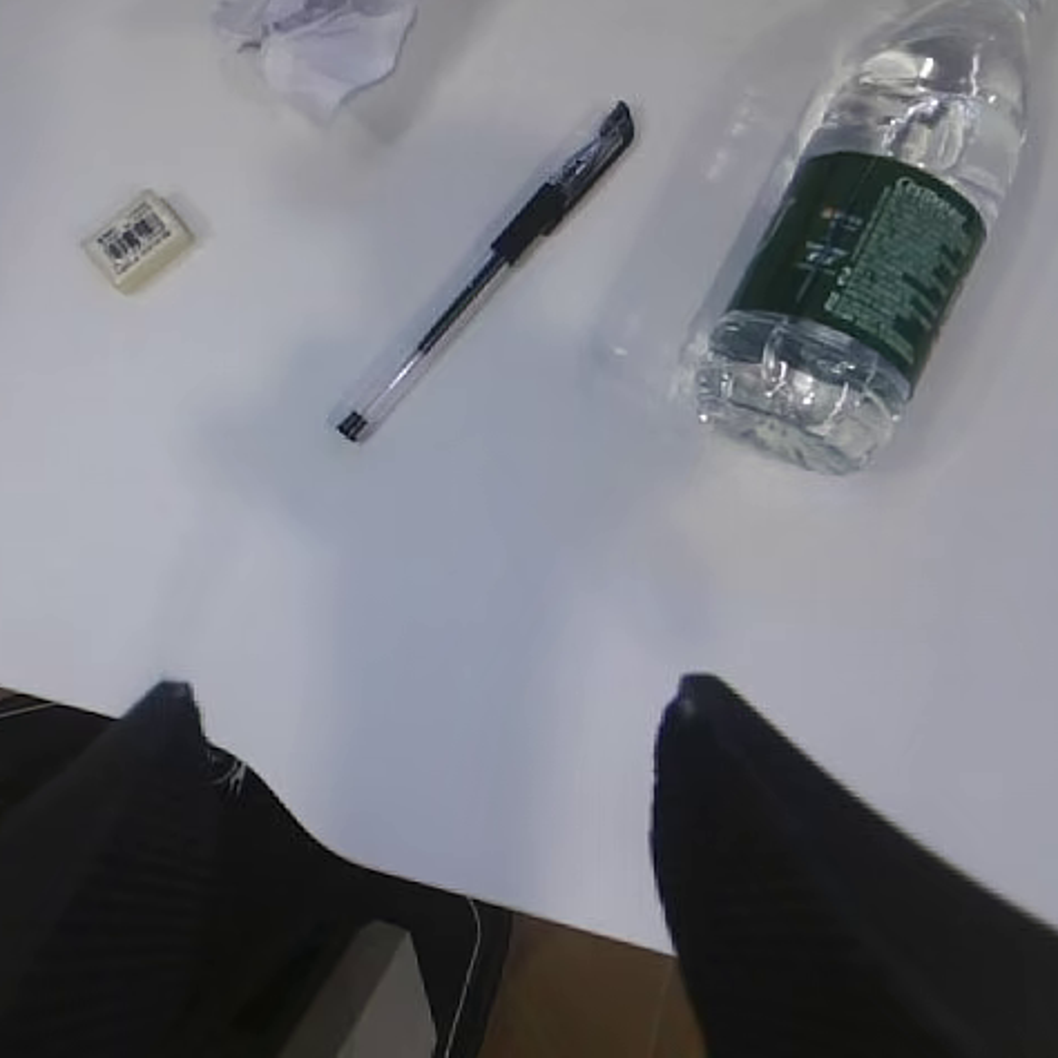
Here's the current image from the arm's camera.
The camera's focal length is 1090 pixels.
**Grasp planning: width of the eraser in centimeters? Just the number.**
3.3

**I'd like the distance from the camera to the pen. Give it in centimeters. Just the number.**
38.0

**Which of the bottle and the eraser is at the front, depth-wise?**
bottle

